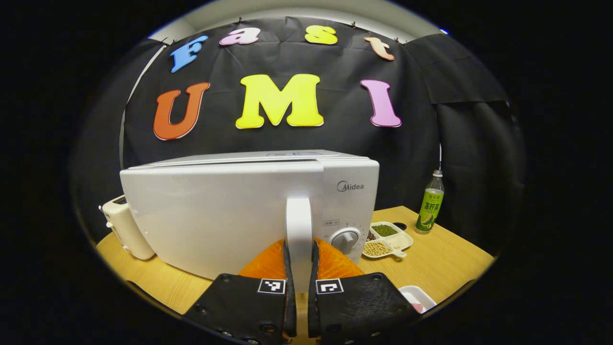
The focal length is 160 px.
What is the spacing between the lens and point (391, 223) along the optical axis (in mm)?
387

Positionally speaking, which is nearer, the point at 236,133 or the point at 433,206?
the point at 433,206

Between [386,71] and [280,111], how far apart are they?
0.619 m

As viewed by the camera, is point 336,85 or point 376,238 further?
point 336,85

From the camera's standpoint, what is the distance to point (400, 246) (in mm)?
274

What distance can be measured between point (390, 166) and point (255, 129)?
588 mm

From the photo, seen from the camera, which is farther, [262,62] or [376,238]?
[262,62]

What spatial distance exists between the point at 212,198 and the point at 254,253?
88 millimetres

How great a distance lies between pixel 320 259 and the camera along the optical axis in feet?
0.336

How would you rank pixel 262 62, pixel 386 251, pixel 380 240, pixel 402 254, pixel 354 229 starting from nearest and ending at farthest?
1. pixel 354 229
2. pixel 402 254
3. pixel 386 251
4. pixel 380 240
5. pixel 262 62

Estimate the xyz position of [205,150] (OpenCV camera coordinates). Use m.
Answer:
(-0.387, -0.105, 0.494)

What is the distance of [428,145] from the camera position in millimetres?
613

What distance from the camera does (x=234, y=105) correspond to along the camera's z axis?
1.640 feet

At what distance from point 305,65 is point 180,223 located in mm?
761

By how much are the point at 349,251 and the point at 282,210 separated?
0.400 feet

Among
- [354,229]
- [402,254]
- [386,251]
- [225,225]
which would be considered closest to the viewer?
[225,225]

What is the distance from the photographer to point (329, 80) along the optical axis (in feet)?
1.829

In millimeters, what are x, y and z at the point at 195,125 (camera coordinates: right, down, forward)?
(-446, -222, 469)

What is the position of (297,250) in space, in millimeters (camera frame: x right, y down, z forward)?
(-7, 76, 119)

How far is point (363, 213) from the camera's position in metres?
0.168

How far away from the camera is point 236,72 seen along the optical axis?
0.475m

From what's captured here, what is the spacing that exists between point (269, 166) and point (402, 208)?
584 mm

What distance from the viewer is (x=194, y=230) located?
0.451 ft
